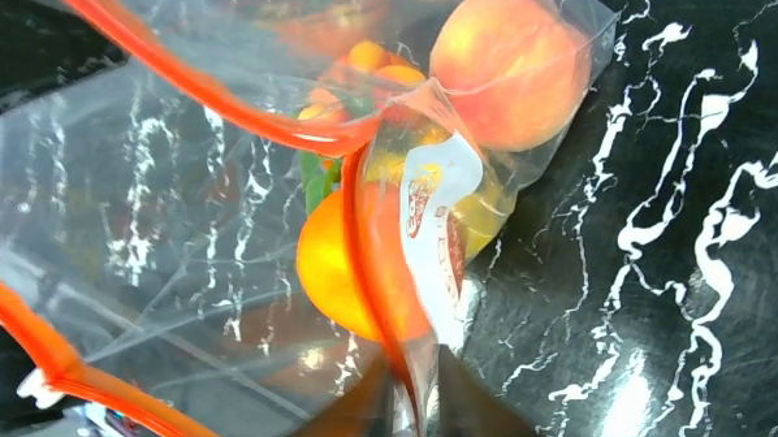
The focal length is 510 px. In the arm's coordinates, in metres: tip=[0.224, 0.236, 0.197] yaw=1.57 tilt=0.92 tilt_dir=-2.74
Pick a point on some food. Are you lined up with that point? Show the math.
Food: pixel (510, 64)
Going straight down, the gripper lands at: (556, 307)
Gap right in the image ≈ -0.003 m
Gap up in the image ≈ 0.120 m
Image right, in the arm's axes = (cos(yaw), sin(yaw)) = (cos(1.57), sin(1.57)) = (0.001, 1.000)
Image up, in the arm's axes = (-sin(yaw), cos(yaw)) = (-1.000, 0.001)
Move = gap right × image right + gap up × image up = -0.003 × (0.001, 1.000) + 0.120 × (-1.000, 0.001) = (-0.120, -0.003) m
New position = tip + move = (0.224, 0.236) + (-0.120, -0.003) = (0.104, 0.233) m
Length of the move = √((-0.120)² + (-0.003)²) = 0.120 m
Lined up (within 0.02 m)? 0.120 ≥ 0.02, so no
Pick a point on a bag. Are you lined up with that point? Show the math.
Bag: pixel (262, 229)
Going straight down, the gripper lands at: (556, 307)
Gap right in the image ≈ -0.234 m
Gap up in the image ≈ 0.058 m
Image right, in the arm's axes = (cos(yaw), sin(yaw)) = (cos(1.57), sin(1.57)) = (0.001, 1.000)
Image up, in the arm's axes = (-sin(yaw), cos(yaw)) = (-1.000, 0.001)
Move = gap right × image right + gap up × image up = -0.234 × (0.001, 1.000) + 0.058 × (-1.000, 0.001) = (-0.058, -0.234) m
New position = tip + move = (0.224, 0.236) + (-0.058, -0.234) = (0.166, 0.002) m
Length of the move = √((-0.058)² + (-0.234)²) = 0.241 m
Lined up (within 0.02 m)? 0.241 ≥ 0.02, so no
